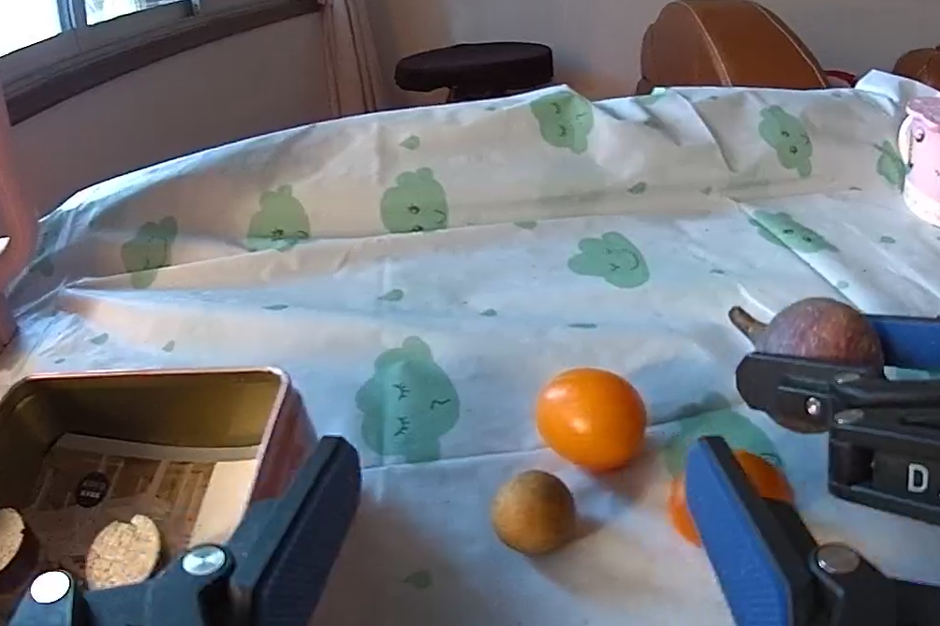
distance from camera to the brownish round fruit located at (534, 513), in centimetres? 16.1
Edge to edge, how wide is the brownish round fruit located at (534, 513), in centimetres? 2.6
